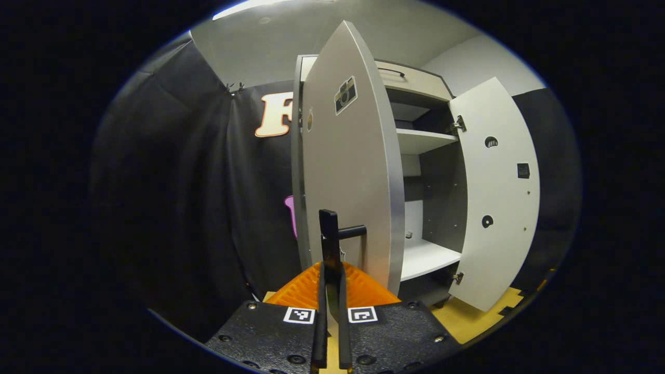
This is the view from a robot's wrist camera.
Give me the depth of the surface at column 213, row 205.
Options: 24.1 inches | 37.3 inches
24.1 inches
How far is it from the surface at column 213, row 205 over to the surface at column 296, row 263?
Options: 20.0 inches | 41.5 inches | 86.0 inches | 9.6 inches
20.0 inches
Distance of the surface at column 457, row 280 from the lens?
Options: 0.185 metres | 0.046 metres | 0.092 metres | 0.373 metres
0.373 metres
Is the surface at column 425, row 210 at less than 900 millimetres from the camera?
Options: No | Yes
Yes
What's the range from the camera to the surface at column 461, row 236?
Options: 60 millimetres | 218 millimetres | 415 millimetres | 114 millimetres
415 millimetres
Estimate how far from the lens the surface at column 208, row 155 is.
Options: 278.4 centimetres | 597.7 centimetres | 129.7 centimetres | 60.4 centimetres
60.4 centimetres
